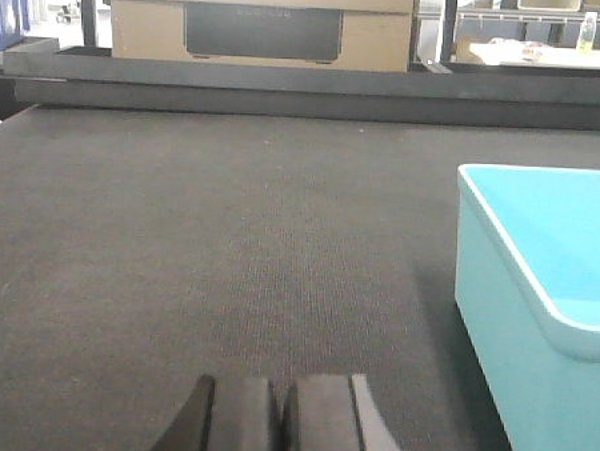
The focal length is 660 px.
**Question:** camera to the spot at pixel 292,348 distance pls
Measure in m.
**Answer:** 0.41 metres

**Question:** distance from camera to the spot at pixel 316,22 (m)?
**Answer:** 1.00 metres

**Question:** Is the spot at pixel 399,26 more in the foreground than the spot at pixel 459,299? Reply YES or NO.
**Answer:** NO

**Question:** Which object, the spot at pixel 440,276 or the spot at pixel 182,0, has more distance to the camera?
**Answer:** the spot at pixel 182,0

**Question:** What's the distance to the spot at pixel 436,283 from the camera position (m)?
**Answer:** 0.51 metres

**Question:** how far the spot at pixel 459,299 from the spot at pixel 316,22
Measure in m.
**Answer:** 0.64 metres

